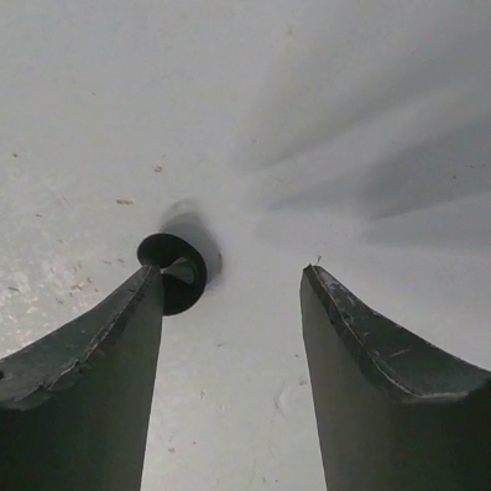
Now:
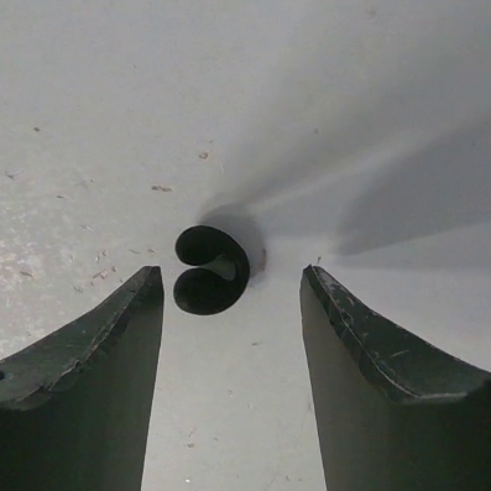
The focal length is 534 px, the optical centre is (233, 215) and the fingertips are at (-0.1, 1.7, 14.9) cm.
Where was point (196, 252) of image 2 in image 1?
[156, 258]
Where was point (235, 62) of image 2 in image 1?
[179, 84]
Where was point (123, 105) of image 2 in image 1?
[86, 129]
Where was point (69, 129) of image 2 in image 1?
[43, 153]
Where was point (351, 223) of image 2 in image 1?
[301, 222]
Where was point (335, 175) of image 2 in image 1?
[278, 179]
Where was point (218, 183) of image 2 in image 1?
[173, 194]
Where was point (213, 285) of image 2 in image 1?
[173, 288]
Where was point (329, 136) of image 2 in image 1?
[268, 144]
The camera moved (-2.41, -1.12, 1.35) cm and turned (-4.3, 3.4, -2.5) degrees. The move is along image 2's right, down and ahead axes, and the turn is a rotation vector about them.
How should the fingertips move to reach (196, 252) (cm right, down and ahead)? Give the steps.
In image 1: (156, 258)
Lens distortion: small
Corrected for the turn = (156, 258) rotated by (4.3, -3.4, 2.5) degrees = (123, 214)
Disparity in x = 123 - 196 = -73 px
Pixels from centre = 123 - 233 = -110 px
Depth = (focal length × move right - pixels from centre × move ahead) / disparity = (534 × (-2.41) - (-110) × 1.35) / (-73) = (-1286.94 - (-148.5)) / (-73) = -1138.44 / (-73) = 15.6 cm
Right of the camera = (x - centre x) × depth / focal length = (196 - 233) × 15.6 / 534 = -1.1 cm
Down from the camera = (y - centre y) × depth / focal length = (252 - 215) × 15.6 / 534 = 1.1 cm
Offset = (right, down, depth) - fingertips = (-1.1, 1.1, 15.6) - (-0.1, 1.7, 14.9) = (-1.0, -0.6, 0.7) cm
If I closed now, would that point be between the fingertips? maybe
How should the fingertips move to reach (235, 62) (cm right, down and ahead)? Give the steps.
In image 1: (179, 84)
Lens distortion: small
Corrected for the turn = (179, 84) rotated by (4.3, -3.4, 2.5) degrees = (152, 36)
Disparity in x = 152 - 235 = -83 px
Pixels from centre = 152 - 233 = -81 px
Depth = (focal length × move right - pixels from centre × move ahead) / disparity = (534 × (-2.41) - (-81) × 1.35) / (-83) = (-1286.94 - (-109.35)) / (-83) = -1177.59 / (-83) = 14.2 cm
Right of the camera = (x - centre x) × depth / focal length = (235 - 233) × 14.2 / 534 = 0.1 cm
Down from the camera = (y - centre y) × depth / focal length = (62 - 215) × 14.2 / 534 = -4.1 cm
Offset = (right, down, depth) - fingertips = (0.1, -4.1, 14.2) - (-0.1, 1.7, 14.9) = (0.2, -5.8, -0.7) cm
If I closed now, would that point be between the fingertips? no
